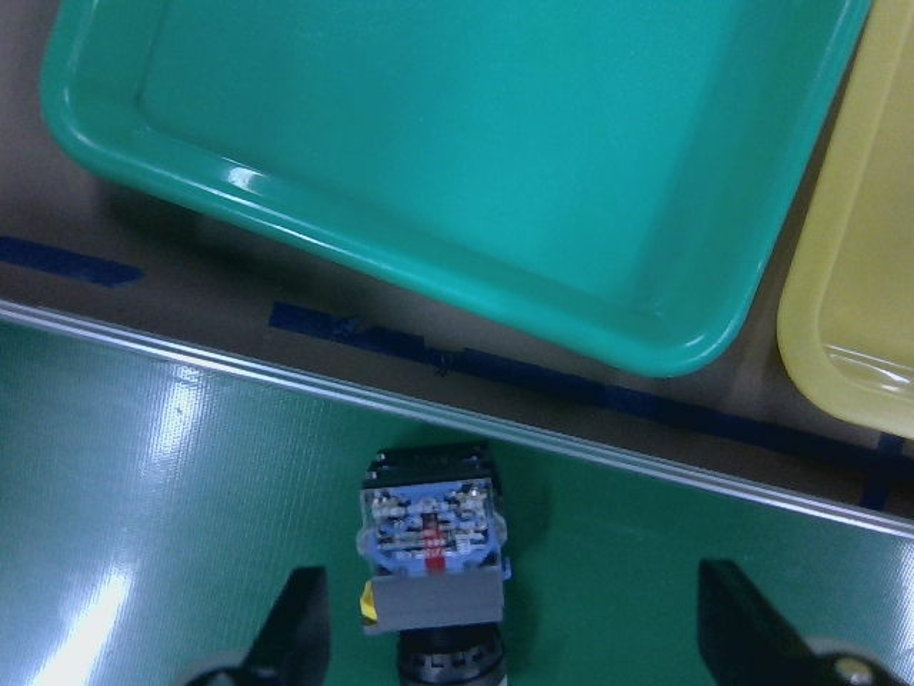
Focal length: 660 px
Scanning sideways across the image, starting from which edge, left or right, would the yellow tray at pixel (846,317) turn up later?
Left.
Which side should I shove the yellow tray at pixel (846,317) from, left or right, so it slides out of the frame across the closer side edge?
Left.
